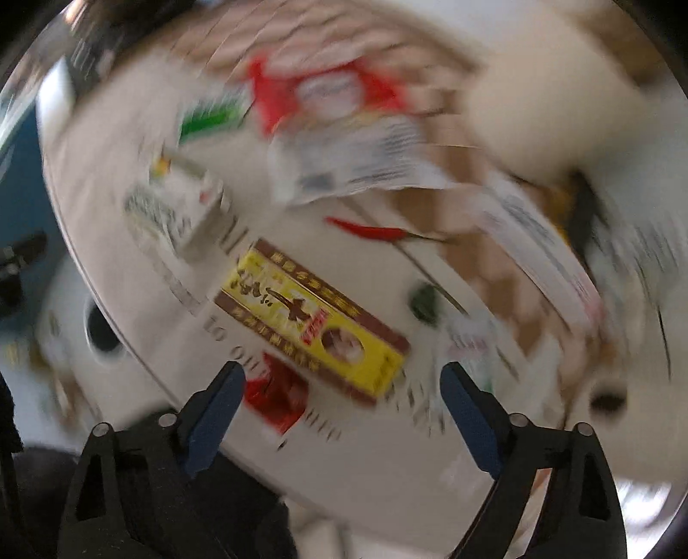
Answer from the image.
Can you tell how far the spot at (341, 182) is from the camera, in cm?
About 19.8 cm from the camera.
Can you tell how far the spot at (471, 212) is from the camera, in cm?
About 21.4 cm from the camera.
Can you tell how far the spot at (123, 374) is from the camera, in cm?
About 16.6 cm from the camera.
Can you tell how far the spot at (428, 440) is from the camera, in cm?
About 19.6 cm from the camera.
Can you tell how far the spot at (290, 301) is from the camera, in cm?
About 19.1 cm from the camera.
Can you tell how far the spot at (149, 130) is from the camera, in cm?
About 18.5 cm from the camera.
